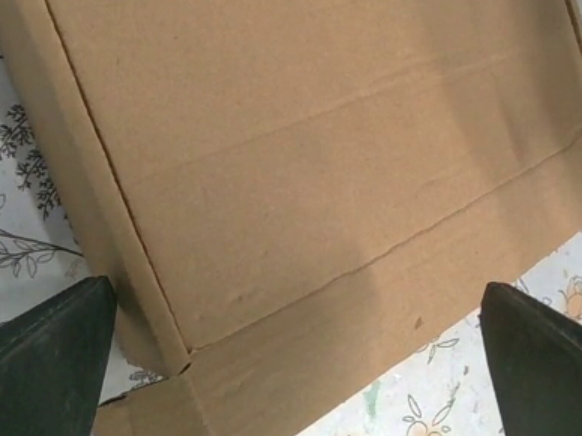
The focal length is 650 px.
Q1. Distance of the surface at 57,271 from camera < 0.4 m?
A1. yes

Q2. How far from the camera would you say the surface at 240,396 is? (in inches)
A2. about 6.0 in

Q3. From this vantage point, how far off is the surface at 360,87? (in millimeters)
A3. about 180 mm

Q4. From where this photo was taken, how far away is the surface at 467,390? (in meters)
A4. about 0.241 m

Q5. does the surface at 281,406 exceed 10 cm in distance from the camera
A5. yes

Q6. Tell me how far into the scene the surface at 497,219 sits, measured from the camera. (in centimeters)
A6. about 20.6 cm

